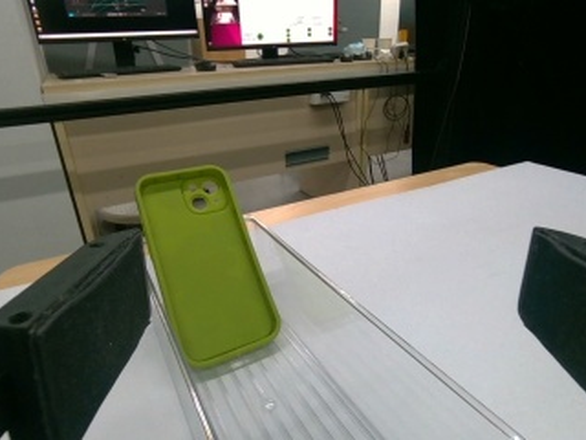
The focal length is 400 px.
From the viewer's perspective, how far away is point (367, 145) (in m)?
1.848

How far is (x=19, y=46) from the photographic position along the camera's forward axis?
110.9cm

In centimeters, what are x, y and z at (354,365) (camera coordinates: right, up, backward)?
(4.3, -10.2, -27.7)

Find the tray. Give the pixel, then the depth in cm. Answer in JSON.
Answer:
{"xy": [378, 367], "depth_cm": 27.5}

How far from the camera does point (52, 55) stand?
70.68 inches

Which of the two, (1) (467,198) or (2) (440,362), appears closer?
(2) (440,362)

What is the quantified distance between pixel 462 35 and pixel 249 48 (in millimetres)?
900

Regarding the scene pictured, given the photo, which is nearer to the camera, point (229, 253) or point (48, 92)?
point (229, 253)

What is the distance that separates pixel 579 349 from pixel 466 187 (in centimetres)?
56.5

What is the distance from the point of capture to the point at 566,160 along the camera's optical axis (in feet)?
3.977

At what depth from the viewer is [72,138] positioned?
1.284 m

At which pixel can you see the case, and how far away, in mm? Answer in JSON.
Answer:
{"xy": [206, 266], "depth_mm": 302}

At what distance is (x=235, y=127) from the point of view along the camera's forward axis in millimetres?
1529

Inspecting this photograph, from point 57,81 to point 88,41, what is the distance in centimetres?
40.3

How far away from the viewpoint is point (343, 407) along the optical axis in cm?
24.3

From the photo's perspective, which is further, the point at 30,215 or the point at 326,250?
the point at 30,215

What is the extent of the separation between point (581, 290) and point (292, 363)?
0.756ft

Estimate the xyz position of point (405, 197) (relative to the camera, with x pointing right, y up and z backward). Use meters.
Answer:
(0.161, 0.033, -0.568)

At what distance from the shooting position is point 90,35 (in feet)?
5.054
